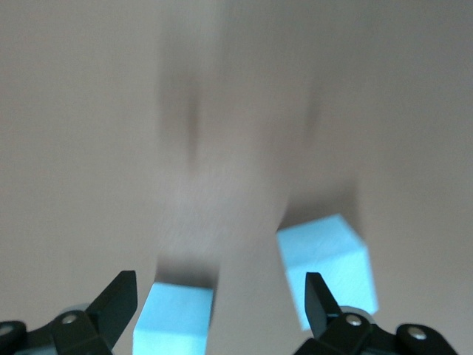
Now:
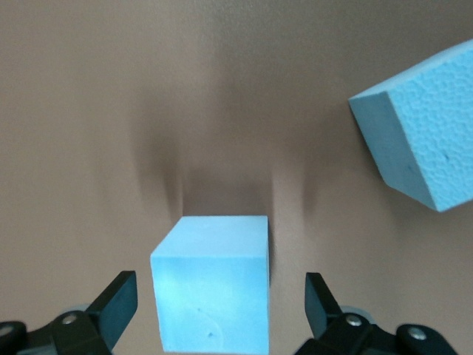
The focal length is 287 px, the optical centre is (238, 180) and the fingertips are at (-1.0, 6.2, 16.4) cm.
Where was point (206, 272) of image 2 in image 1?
[168, 343]
